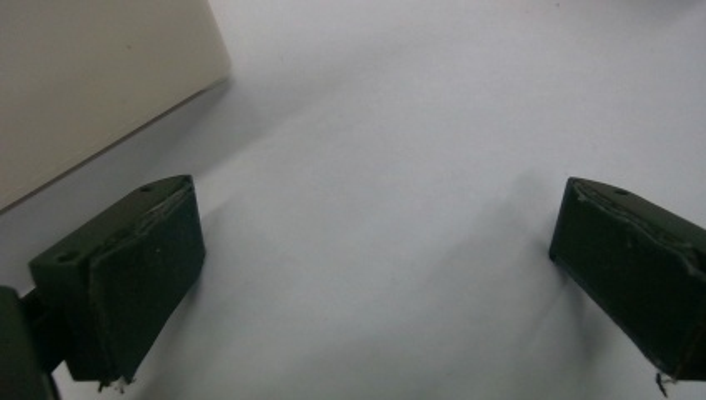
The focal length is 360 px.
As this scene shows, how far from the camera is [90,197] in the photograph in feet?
0.295

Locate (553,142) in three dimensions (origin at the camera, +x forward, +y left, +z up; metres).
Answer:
(0.113, -0.064, 0.018)

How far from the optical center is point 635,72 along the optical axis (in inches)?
4.96

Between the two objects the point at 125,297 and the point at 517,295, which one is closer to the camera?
the point at 125,297

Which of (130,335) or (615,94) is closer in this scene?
(130,335)

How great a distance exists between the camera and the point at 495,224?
102 mm

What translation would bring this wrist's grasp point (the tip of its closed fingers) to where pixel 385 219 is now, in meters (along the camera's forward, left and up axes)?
(-0.012, 0.001, 0.001)

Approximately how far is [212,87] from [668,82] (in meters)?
0.153

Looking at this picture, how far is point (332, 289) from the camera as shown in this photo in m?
0.092

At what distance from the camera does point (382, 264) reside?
0.095 metres

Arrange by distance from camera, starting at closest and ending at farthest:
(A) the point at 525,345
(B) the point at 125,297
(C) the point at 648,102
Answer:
(B) the point at 125,297 < (A) the point at 525,345 < (C) the point at 648,102

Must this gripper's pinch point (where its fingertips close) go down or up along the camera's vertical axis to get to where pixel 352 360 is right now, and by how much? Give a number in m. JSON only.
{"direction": "down", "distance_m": 0.032}

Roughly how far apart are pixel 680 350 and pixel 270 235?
86 mm

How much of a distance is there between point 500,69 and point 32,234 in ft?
0.472

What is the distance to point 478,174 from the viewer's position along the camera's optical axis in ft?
0.351

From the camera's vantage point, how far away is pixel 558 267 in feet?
0.292

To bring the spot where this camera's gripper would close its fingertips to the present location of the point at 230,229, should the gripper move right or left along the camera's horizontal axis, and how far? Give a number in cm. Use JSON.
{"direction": "left", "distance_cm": 4.3}

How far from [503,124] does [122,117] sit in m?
0.114

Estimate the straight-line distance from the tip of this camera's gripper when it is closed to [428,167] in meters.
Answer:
0.021

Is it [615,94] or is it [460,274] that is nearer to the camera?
[460,274]

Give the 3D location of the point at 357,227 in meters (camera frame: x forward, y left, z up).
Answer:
(0.099, -0.002, -0.008)

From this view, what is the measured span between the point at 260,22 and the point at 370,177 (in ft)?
0.233

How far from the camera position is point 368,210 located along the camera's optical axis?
10.1 centimetres

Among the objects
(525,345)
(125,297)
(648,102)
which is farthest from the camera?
(648,102)

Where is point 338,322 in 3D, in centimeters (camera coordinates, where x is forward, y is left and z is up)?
(8.9, 0.3, -3.1)

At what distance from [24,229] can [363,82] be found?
0.100 metres

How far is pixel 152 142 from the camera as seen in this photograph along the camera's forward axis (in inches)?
3.86
